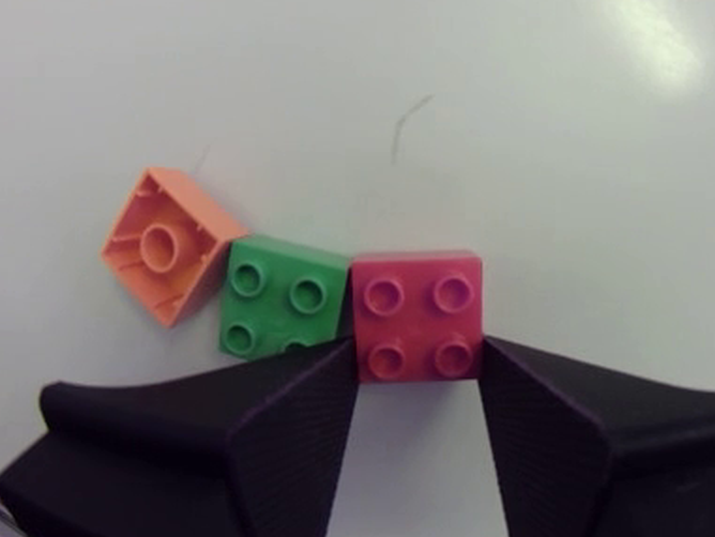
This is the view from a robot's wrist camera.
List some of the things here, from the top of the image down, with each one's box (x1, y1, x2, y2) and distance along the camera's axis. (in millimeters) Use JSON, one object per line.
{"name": "orange toy brick", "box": [101, 167, 248, 327], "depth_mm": 106}
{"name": "green toy brick", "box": [220, 235, 349, 361], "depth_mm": 106}

